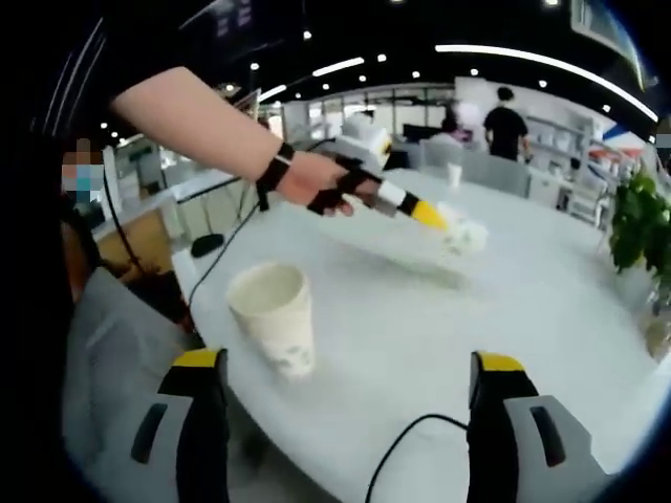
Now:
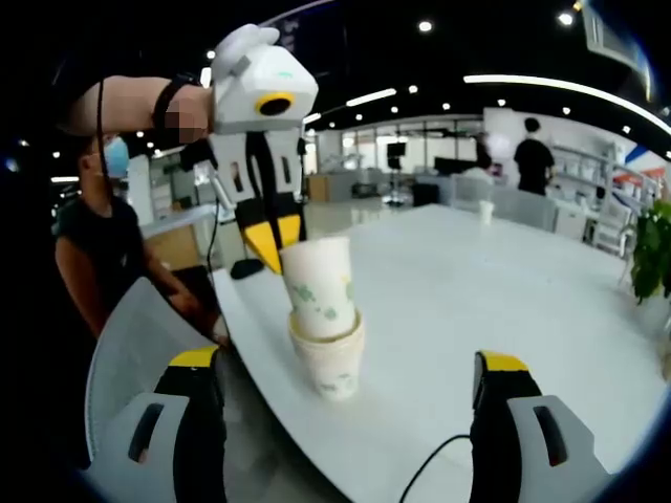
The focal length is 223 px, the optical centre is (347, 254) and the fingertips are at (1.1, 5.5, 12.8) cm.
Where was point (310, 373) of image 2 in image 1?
[263, 349]
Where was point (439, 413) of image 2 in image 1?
[414, 385]
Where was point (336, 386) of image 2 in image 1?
[289, 361]
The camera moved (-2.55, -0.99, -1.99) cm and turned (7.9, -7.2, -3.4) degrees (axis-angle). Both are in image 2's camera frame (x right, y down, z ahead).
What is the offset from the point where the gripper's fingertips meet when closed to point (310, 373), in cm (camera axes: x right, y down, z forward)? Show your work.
In image 1: (263, 349)
Lens distortion: too large to triangulate
Depth ≈ 20.4 cm
Right of the camera ≈ -3.7 cm
Down from the camera ≈ 12.2 cm
Offset = (right, down, depth) - fingertips = (-3.7, 12.2, 20.4) - (1.1, 5.5, 12.8) = (-4.8, 6.7, 7.6) cm
Would closing now pinch that exact spot? no
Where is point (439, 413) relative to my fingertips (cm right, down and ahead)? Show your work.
In image 1: (414, 385)
Lens distortion: too large to triangulate
Depth ≈ 18.6 cm
Right of the camera ≈ 10.3 cm
Down from the camera ≈ 17.7 cm
Offset = (right, down, depth) - fingertips = (10.3, 17.7, 18.6) - (1.1, 5.5, 12.8) = (9.2, 12.2, 5.8) cm
Would closing now pinch that exact spot? no
